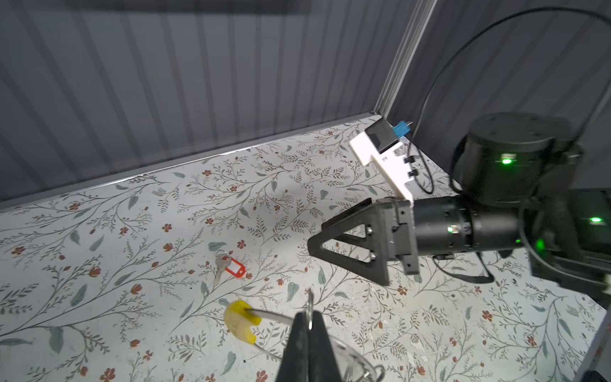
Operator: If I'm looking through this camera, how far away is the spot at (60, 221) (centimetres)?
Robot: Around 42.8 cm.
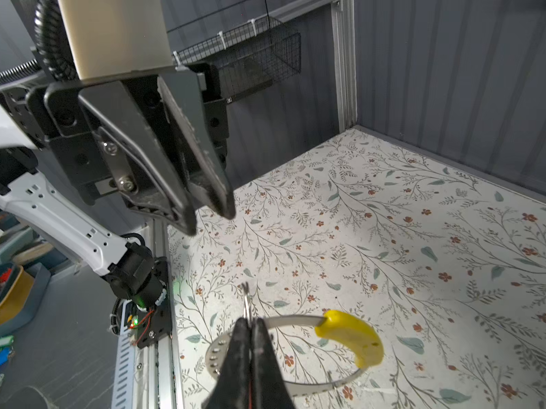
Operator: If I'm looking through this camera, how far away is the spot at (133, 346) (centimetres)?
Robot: Around 44.1 cm.
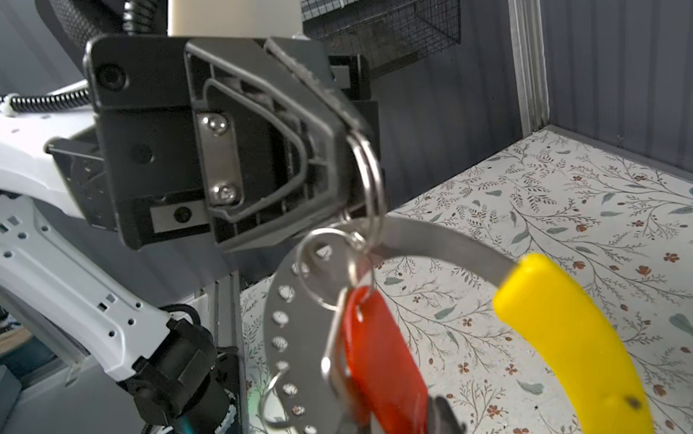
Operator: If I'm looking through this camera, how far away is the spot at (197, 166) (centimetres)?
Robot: Around 14.4 cm.
